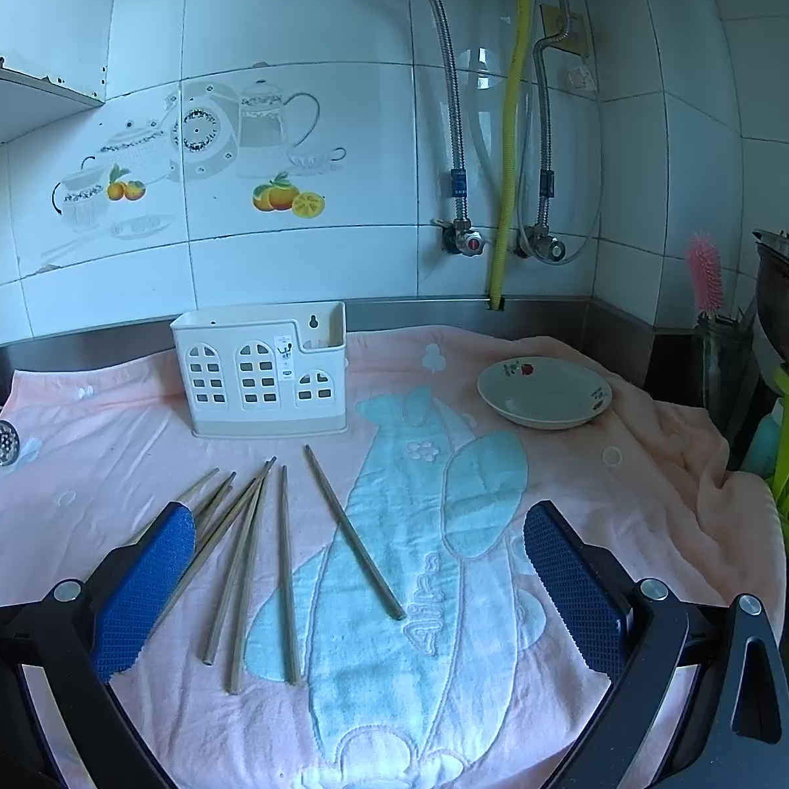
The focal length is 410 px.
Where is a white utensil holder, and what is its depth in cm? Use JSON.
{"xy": [259, 370], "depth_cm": 43.3}
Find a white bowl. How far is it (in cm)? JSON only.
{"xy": [549, 393], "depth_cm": 51.7}
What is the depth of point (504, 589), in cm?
26.9
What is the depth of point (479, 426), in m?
0.481
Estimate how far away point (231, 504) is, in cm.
36.0
